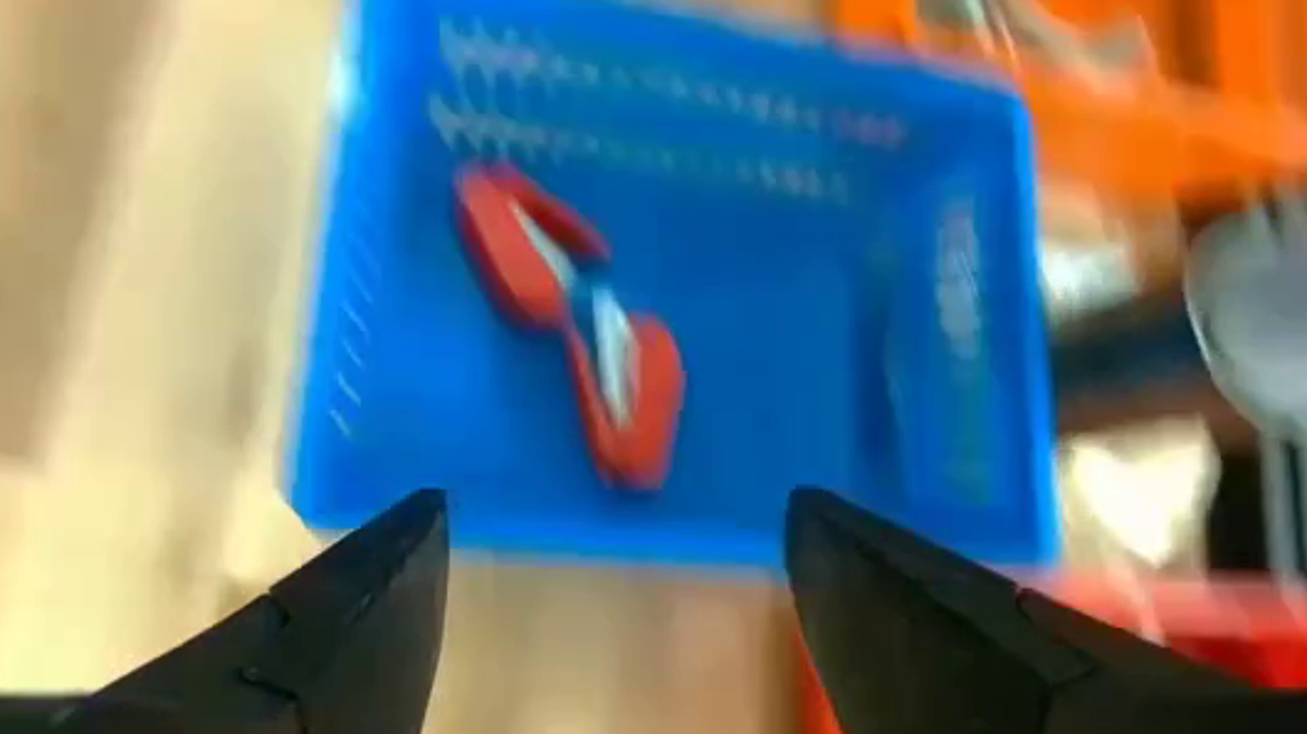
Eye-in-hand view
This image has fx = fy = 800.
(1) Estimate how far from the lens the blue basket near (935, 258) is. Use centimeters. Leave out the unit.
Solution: 19.7
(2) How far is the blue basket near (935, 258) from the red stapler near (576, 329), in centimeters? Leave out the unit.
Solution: 9.0
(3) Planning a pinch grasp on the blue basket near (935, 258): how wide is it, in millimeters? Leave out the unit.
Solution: 152
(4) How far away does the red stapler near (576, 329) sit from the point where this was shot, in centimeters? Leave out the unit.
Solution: 19.9
